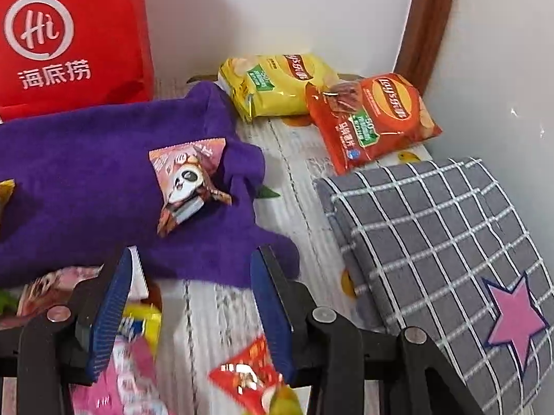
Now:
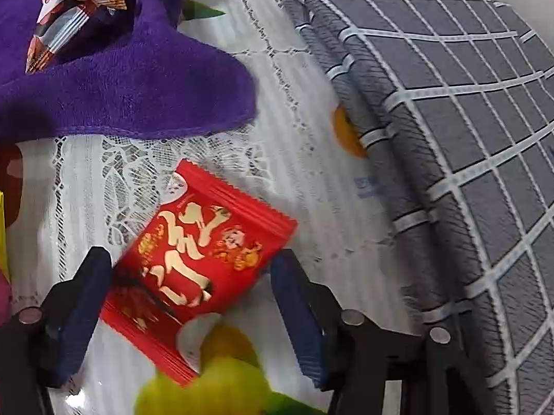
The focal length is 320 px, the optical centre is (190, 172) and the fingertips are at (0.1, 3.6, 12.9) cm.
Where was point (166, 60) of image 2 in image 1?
[254, 246]
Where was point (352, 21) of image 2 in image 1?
[359, 220]
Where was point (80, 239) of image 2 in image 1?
[203, 344]
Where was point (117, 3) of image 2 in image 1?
[226, 200]
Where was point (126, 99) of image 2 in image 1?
[230, 266]
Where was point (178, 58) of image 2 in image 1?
[264, 247]
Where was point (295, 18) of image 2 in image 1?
[325, 207]
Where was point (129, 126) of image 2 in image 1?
[233, 281]
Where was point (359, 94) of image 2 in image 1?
[357, 264]
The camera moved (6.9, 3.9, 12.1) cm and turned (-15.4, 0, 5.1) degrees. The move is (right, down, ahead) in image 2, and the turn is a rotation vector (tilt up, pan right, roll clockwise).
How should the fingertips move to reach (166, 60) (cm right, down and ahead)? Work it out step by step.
Same point in image 1: (254, 246)
Lens distortion: too large to triangulate
Depth by eye ~ 13.5 cm
Right of the camera ~ -1.1 cm
Down from the camera ~ -5.0 cm
From the fingertips = (right, down, depth) - fingertips = (-1.1, -5.0, 13.5) - (0.1, 3.6, 12.9) = (-1.2, -8.6, 0.6) cm
Would the fingertips close on that exact spot? no
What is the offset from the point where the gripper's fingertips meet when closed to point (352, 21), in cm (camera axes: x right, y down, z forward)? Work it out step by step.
Same point in image 1: (359, 220)
Lens distortion: too large to triangulate
Depth by eye ~ 13.8 cm
Right of the camera ~ 8.5 cm
Down from the camera ~ -7.9 cm
From the fingertips = (right, down, depth) - fingertips = (8.5, -7.9, 13.8) - (0.1, 3.6, 12.9) = (8.4, -11.5, 0.9) cm
Would the fingertips close on that exact spot? no
